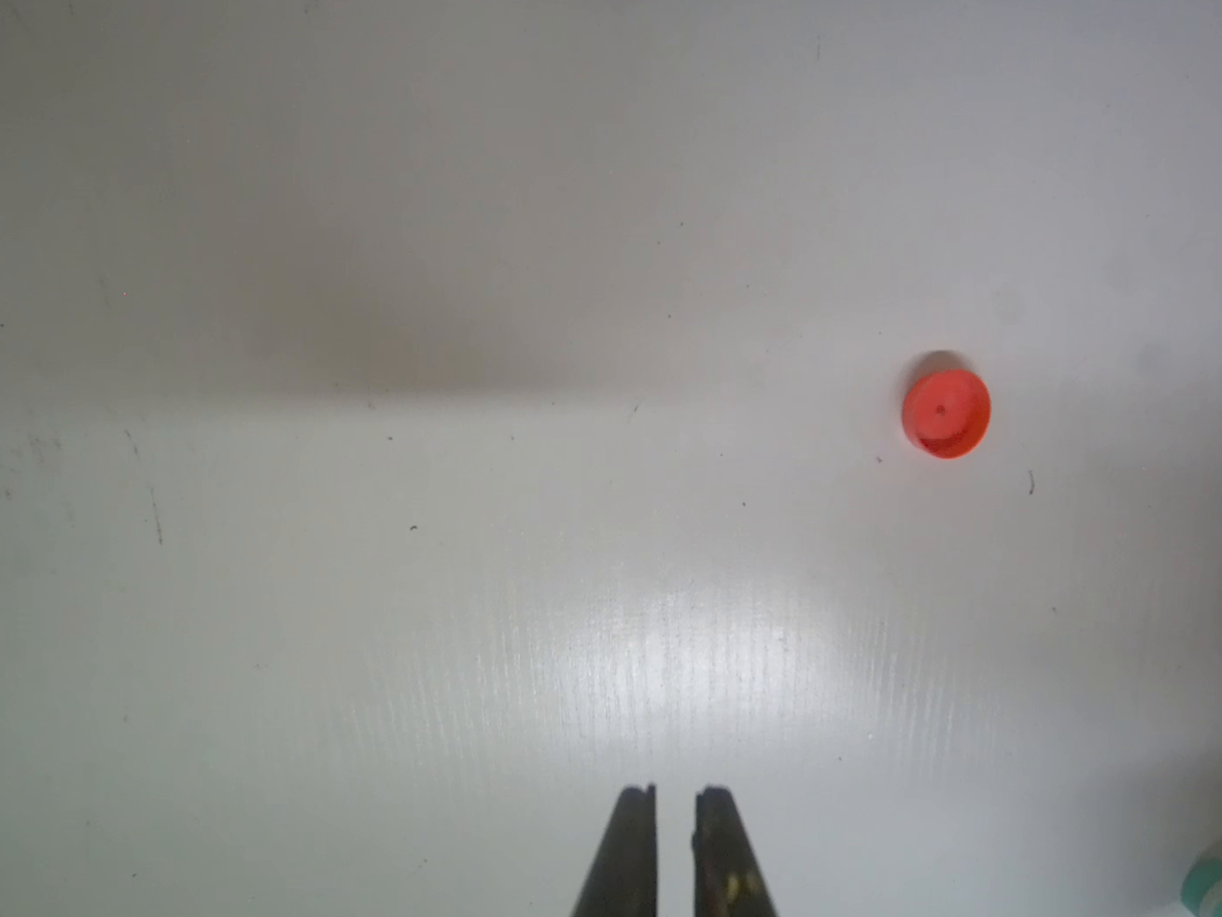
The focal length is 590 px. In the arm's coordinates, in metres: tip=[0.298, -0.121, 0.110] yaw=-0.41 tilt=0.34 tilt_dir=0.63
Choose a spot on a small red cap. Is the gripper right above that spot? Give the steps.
Small red cap: at (945, 408)
Spot straight below the gripper: (624, 596)
Offset right in the picture ≈ 0.103 m
Offset up in the picture ≈ 0.056 m
Picture right, in the arm's axes = (cos(yaw), sin(yaw)) = (cos(-0.41), sin(-0.41)) = (0.917, -0.399)
Picture up, in the arm's axes = (-sin(yaw), cos(yaw)) = (0.399, 0.917)
Move = offset right × picture right + offset up × picture up = 0.103 × (0.917, -0.399) + 0.056 × (0.399, 0.917) = (0.117, 0.010) m
New position = tip + move = (0.298, -0.121) + (0.117, 0.010) = (0.415, -0.111) m
Length of the move = √(0.117² + 0.010²) = 0.117 m
Lined up (within 0.02 m)? 0.117 ≥ 0.02, so no
